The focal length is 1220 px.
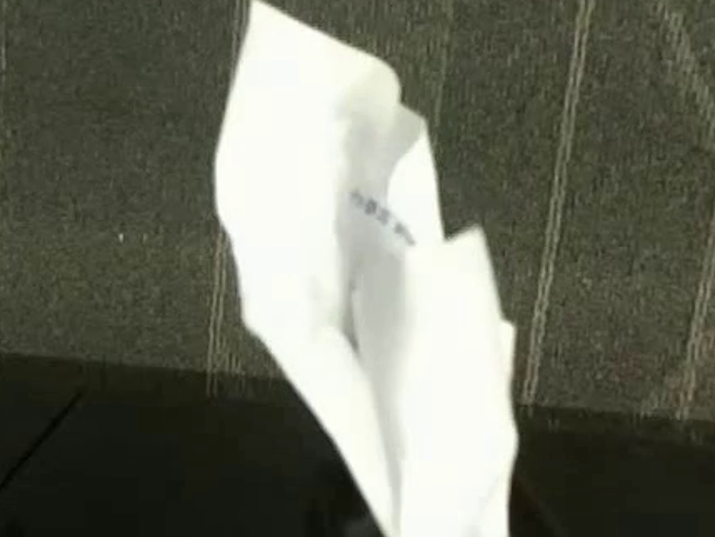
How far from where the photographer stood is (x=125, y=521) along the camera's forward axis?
1.873 ft

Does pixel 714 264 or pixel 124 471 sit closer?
pixel 124 471

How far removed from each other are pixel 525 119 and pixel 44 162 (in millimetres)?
331

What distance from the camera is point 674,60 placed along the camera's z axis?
2.747ft

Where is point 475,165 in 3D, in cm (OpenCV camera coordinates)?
(7.7, -6.8, 84.9)

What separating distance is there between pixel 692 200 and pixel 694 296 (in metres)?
0.064

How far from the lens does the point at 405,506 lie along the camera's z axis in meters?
0.143

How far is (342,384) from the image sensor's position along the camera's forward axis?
0.147 m

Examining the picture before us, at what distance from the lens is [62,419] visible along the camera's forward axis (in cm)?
73.3

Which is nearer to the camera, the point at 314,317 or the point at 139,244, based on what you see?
the point at 314,317

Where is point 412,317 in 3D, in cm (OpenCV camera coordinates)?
(0.6, 0.6, 14.5)

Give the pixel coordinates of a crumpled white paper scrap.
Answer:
(375,282)

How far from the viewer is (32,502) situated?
58.0 centimetres

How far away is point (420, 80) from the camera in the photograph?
84.0 centimetres

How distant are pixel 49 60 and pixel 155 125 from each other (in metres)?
0.086

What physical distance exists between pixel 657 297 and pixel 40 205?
432 millimetres

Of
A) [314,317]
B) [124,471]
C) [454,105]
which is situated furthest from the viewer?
[454,105]

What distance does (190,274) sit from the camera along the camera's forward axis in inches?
34.07
